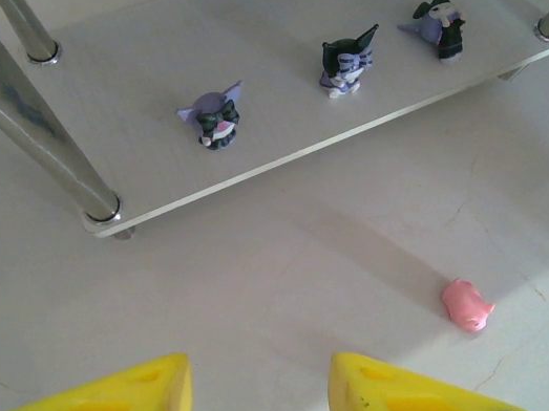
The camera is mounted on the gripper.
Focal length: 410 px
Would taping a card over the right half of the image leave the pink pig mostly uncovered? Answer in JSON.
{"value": "no"}
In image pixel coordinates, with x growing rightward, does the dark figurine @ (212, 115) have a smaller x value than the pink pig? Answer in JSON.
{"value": "yes"}
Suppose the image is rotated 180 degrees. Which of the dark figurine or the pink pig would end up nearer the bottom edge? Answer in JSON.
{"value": "the dark figurine"}
